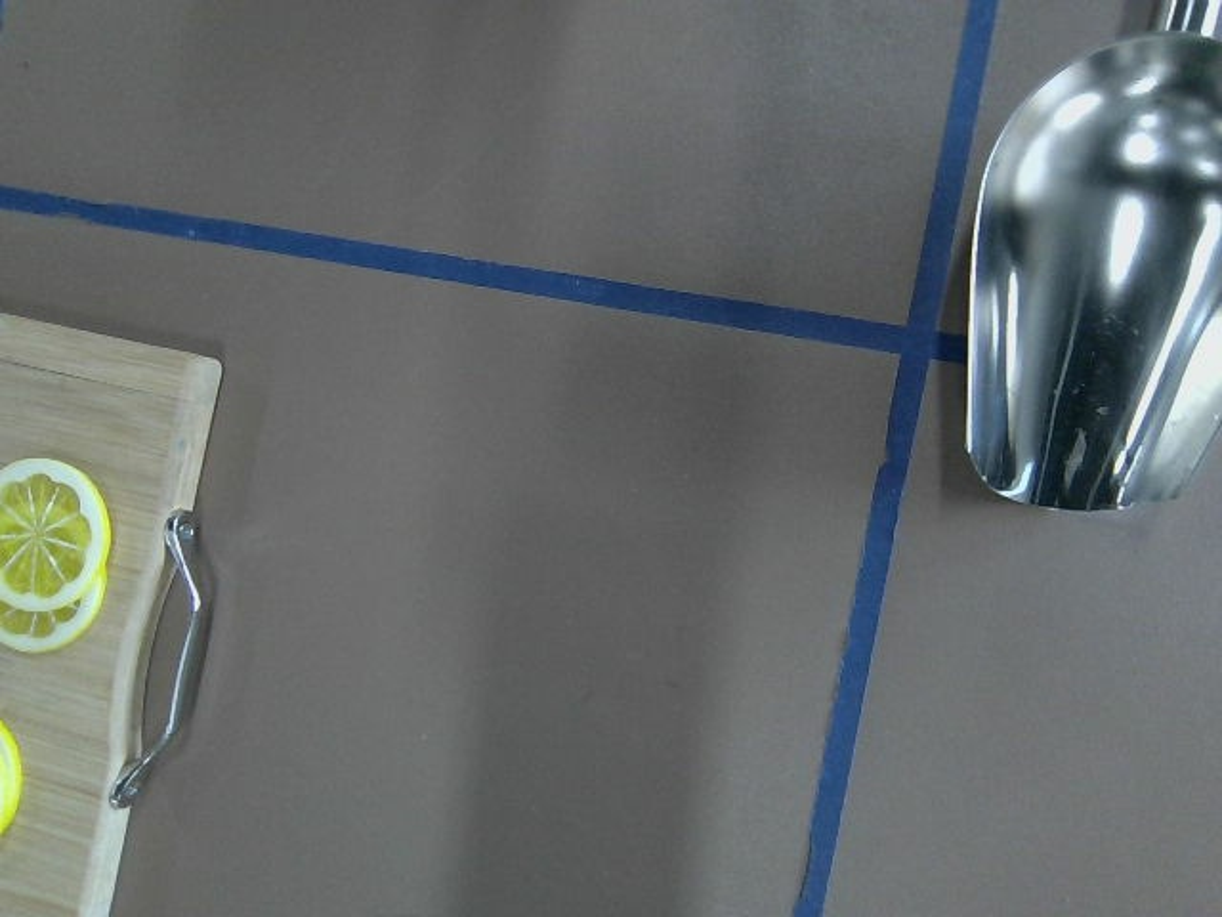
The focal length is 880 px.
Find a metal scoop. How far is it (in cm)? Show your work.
Location: (1096, 256)
Edges: (1094, 54), (1094, 509)
Apparent size = 509 - 54 = 455 px
Actual size ≈ 14.2 cm
Depth = focal length * actual size / apparent size = 880 * 14.2 / 455 = 27.5 cm
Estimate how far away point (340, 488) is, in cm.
34.9
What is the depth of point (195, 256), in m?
0.361
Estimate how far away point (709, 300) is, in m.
0.329
